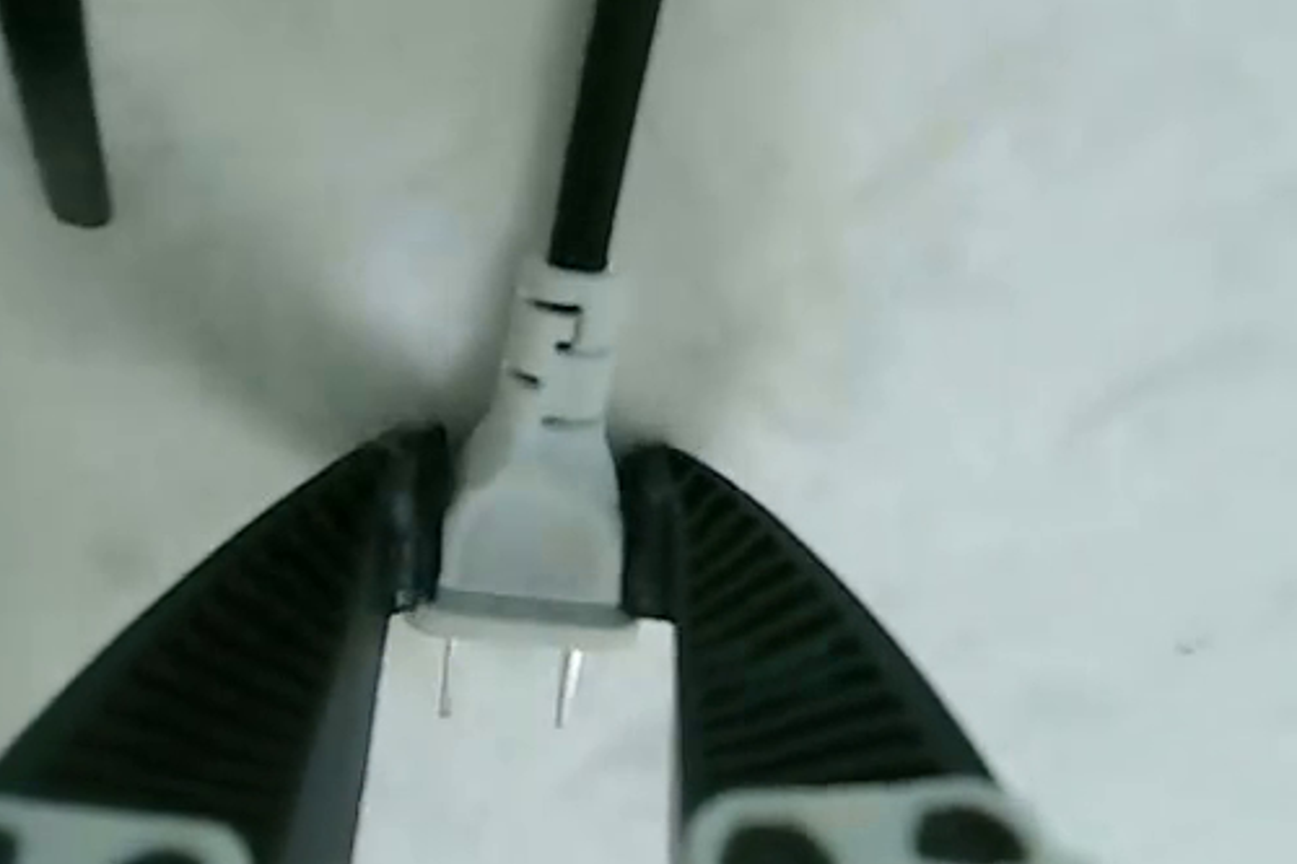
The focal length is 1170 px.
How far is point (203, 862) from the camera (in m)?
0.074
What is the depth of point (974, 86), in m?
0.111
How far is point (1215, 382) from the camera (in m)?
0.128
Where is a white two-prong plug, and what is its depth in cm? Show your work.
Position in the image: (535, 525)
Endpoints: (521, 642), (546, 264)
Size in the image = sqrt((546 - 521)^2 + (642 - 264)^2) = 379 px
Real size: about 4.2 cm
Distance from the camera = focal length * real size / size in the image = 1170 * 4.2 / 379 = 13.0 cm
